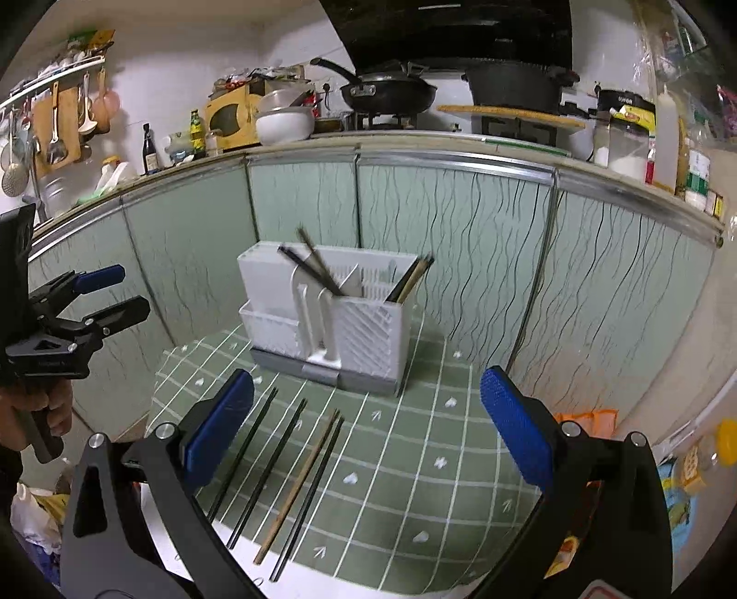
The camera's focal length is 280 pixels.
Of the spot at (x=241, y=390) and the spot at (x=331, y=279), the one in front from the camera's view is the spot at (x=241, y=390).
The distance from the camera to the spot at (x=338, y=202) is 28 in.
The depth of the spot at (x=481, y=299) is 24 in.
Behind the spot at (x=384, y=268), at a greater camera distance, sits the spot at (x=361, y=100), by 14 in.
